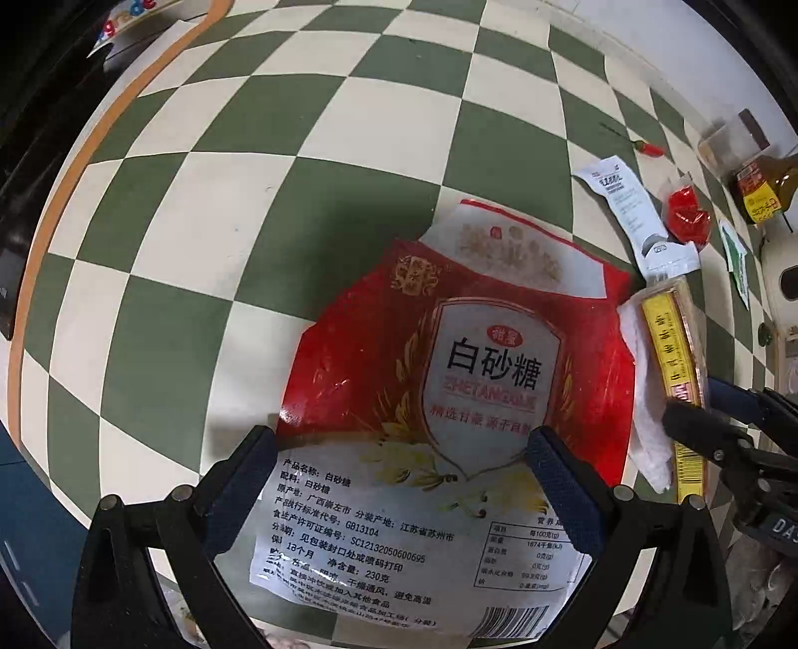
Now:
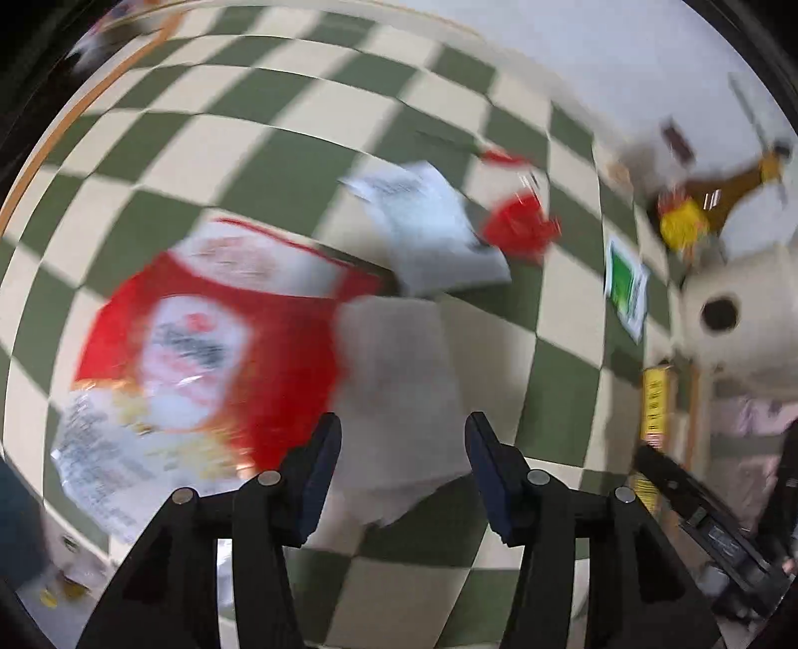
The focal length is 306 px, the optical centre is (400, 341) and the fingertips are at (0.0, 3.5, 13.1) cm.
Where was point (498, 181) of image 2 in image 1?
[657, 172]
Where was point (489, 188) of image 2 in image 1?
[655, 180]
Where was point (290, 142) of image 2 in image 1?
[498, 121]
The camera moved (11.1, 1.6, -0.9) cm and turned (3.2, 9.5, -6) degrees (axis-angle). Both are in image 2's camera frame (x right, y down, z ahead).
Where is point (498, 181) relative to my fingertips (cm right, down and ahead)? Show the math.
Match in image 1: (657, 172)
Lens distortion: too large to triangulate
Estimated depth ≈ 19.0 cm
Right of the camera ≈ 7.0 cm
Down from the camera ≈ -11.4 cm
Offset = (right, down, depth) - fingertips = (7.0, -11.4, 19.0) - (0.0, 3.5, 13.1) = (7.0, -14.9, 5.9) cm
If I closed now, would that point be between the fingertips? no
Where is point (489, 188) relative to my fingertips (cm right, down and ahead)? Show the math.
Match in image 1: (655, 180)
Lens distortion: too large to triangulate
Estimated depth ≈ 18.5 cm
Right of the camera ≈ 6.1 cm
Down from the camera ≈ -10.4 cm
Offset = (right, down, depth) - fingertips = (6.1, -10.4, 18.5) - (0.0, 3.5, 13.1) = (6.1, -13.9, 5.4) cm
If I closed now, would that point be between the fingertips? no
